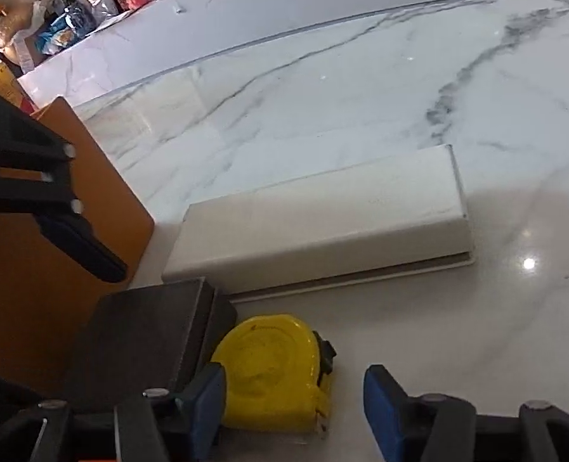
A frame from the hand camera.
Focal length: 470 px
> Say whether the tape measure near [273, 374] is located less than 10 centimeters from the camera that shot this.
no
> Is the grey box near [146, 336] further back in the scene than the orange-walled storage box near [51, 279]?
no
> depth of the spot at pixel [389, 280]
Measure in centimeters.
21.8 centimeters
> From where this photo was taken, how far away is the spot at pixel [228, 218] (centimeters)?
25.3 centimeters
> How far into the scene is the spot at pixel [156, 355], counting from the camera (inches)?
7.7 inches
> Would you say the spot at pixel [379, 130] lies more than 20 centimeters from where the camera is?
yes
